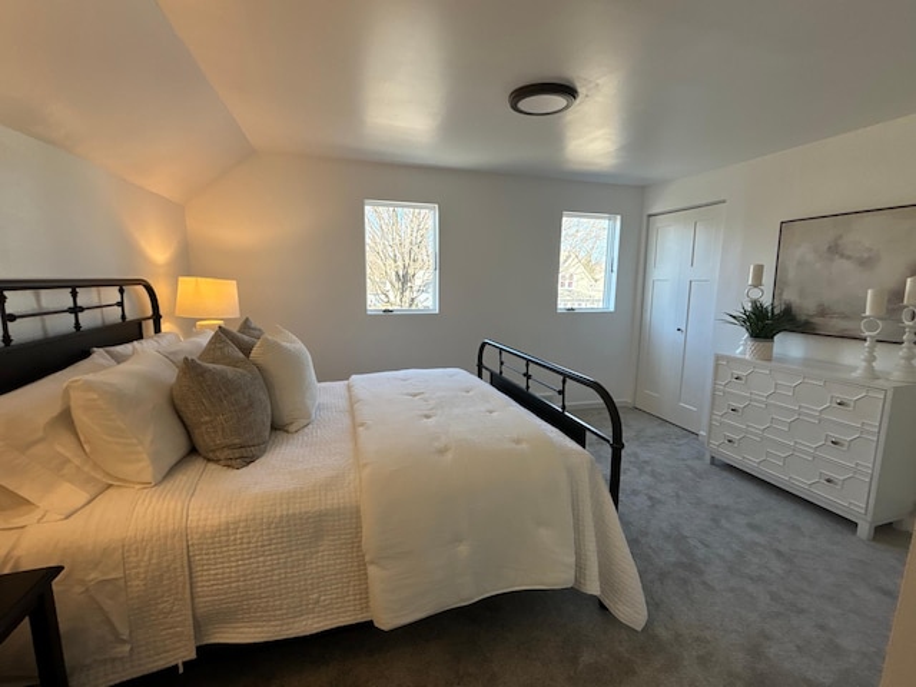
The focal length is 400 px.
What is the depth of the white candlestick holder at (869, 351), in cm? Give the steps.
Edges: (873, 316), (865, 379)
True size: about 36.6 cm
Apparent size = sqrt((873 - 865)^2 + (379 - 316)^2) = 64 px
Distance = focal length * true size / apparent size = 400 * 36.6 / 64 = 228.8 cm
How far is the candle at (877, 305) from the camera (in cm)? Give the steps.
Edges: (875, 288), (875, 317)
True size: about 16.7 cm
Apparent size = 317 - 288 = 29 px
Distance = focal length * true size / apparent size = 400 * 16.7 / 29 = 230.3 cm
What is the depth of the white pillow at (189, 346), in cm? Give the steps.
Edges: (161, 355), (214, 331)
True size: about 29.0 cm
Apparent size = sqrt((214 - 161)^2 + (355 - 331)^2) = 58 px
Distance = focal length * true size / apparent size = 400 * 29.0 / 58 = 200.0 cm
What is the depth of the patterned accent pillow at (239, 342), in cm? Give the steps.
Edges: (216, 330), (253, 349)
True size: about 20.0 cm
Apparent size = sqrt((253 - 216)^2 + (349 - 330)^2) = 42 px
Distance = focal length * true size / apparent size = 400 * 20.0 / 42 = 190.5 cm
